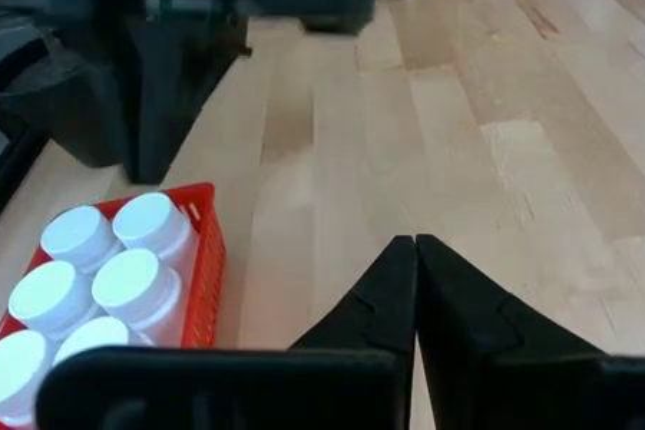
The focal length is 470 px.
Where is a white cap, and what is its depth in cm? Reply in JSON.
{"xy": [76, 238], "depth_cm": 26.9}
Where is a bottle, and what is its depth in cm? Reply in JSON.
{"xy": [52, 303], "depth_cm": 23.6}
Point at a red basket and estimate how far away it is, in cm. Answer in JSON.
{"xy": [191, 198], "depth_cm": 30.8}
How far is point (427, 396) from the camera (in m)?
0.242
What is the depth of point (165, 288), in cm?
25.1
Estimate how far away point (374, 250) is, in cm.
31.5
